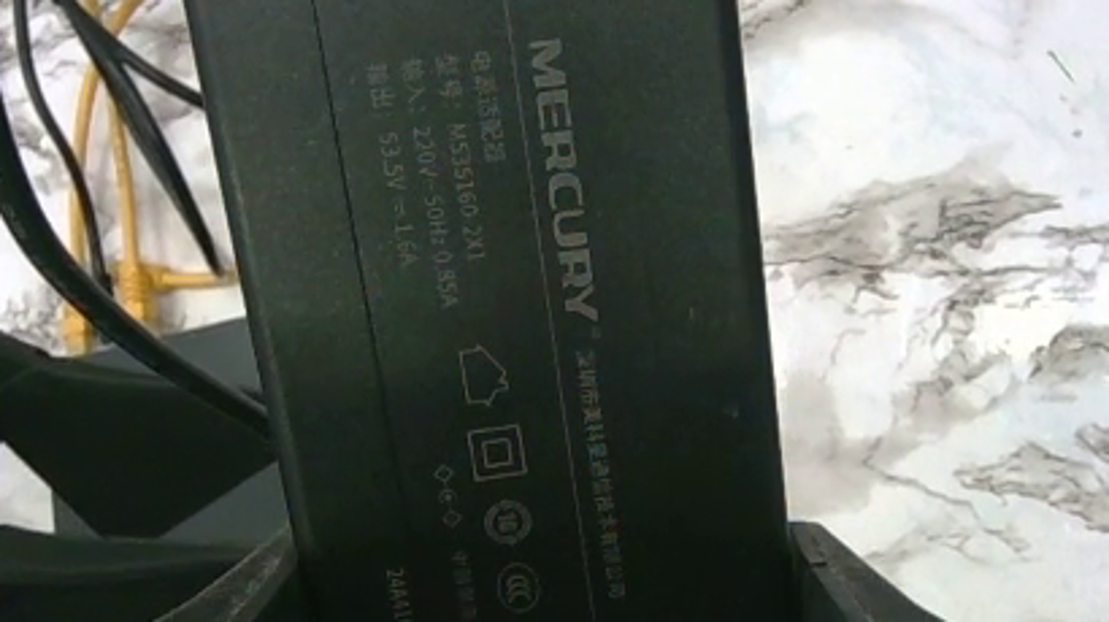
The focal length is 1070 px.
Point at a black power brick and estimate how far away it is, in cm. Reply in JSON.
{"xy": [461, 12], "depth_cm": 10.9}
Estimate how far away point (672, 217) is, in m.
0.117
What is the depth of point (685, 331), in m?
0.121
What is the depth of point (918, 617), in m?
0.105
